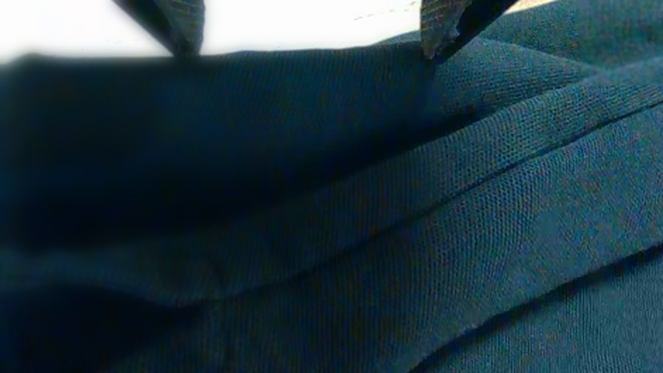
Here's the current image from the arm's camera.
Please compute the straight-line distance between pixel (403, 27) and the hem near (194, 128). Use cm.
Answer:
7.4
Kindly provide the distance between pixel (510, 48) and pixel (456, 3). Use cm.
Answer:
5.6
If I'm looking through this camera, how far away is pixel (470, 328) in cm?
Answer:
9.8
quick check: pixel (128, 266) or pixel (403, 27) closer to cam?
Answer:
pixel (128, 266)
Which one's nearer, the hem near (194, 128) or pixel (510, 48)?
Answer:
hem near (194, 128)
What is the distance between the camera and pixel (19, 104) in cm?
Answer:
7.5
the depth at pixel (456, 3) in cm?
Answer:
7.4
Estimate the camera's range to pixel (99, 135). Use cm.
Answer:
8.1
